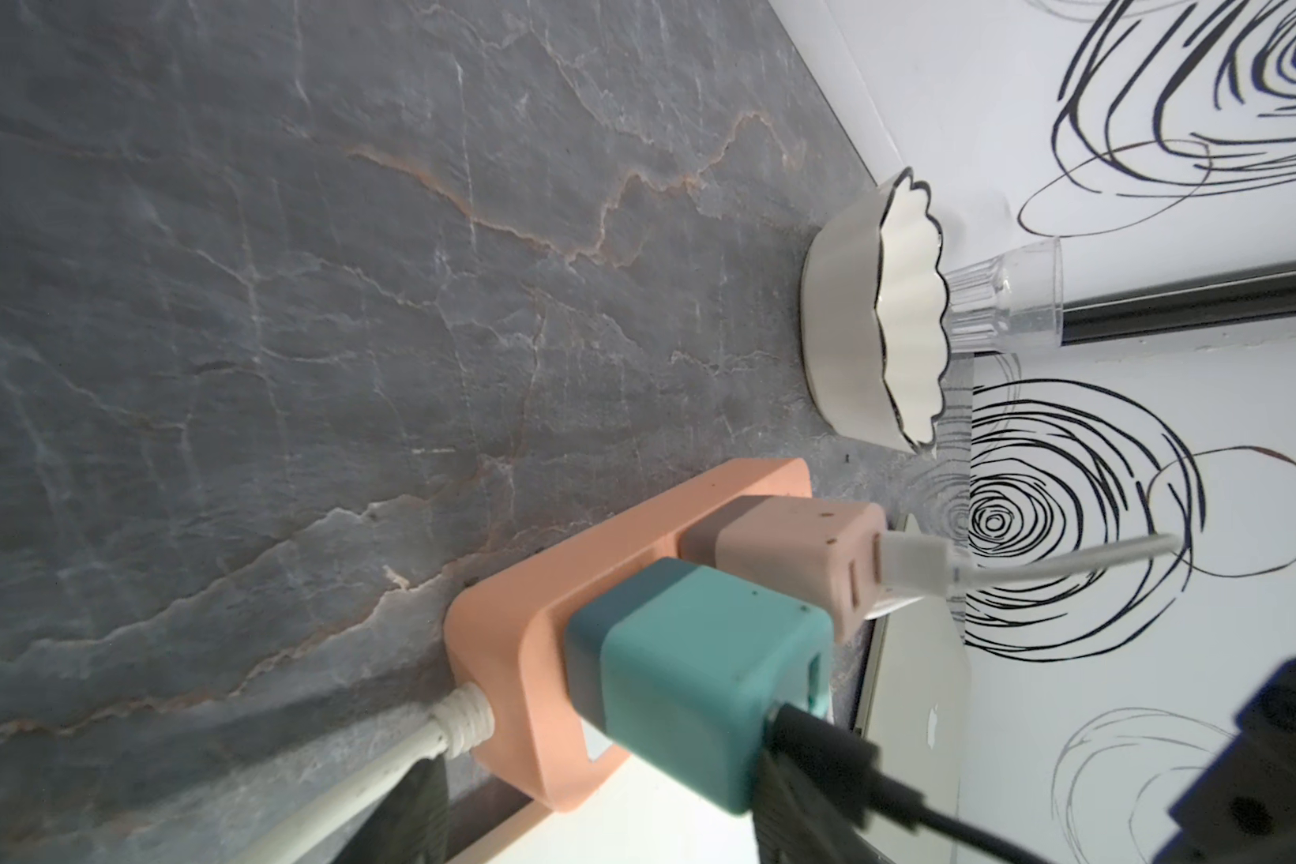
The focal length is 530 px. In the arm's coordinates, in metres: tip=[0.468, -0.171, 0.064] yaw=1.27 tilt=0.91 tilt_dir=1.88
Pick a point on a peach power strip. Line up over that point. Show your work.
Peach power strip: at (504, 623)
Going straight down, the gripper lands at: (478, 717)
Gap right in the image ≈ 0.002 m
Gap up in the image ≈ 0.021 m
Image right, in the arm's axes = (cos(yaw), sin(yaw)) = (cos(1.27), sin(1.27)) = (0.296, 0.955)
Image up, in the arm's axes = (-sin(yaw), cos(yaw)) = (-0.955, 0.296)
Move = gap right · image right + gap up · image up = 0.002 · (0.296, 0.955) + 0.021 · (-0.955, 0.296) = (-0.019, 0.008) m
Target = tip + move = (0.468, -0.171) + (-0.019, 0.008) = (0.449, -0.163) m
Length of the move = √((-0.019)² + 0.008²) = 0.021 m
Lined up already (within 0.02 m)? 0.021 ≥ 0.02, so no
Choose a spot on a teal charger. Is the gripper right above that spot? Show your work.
Teal charger: at (693, 649)
Going straight down, the gripper lands at: (478, 717)
Gap right in the image ≈ 0.018 m
Gap up in the image ≈ 0.019 m
Image right, in the arm's axes = (cos(yaw), sin(yaw)) = (cos(1.27), sin(1.27)) = (0.296, 0.955)
Image up, in the arm's axes = (-sin(yaw), cos(yaw)) = (-0.955, 0.296)
Move = gap right · image right + gap up · image up = 0.018 · (0.296, 0.955) + 0.019 · (-0.955, 0.296) = (-0.013, 0.023) m
Target = tip + move = (0.468, -0.171) + (-0.013, 0.023) = (0.455, -0.148) m
Length of the move = √((-0.013)² + 0.023²) = 0.026 m
Lined up (within 0.02 m)? 0.026 ≥ 0.02, so no
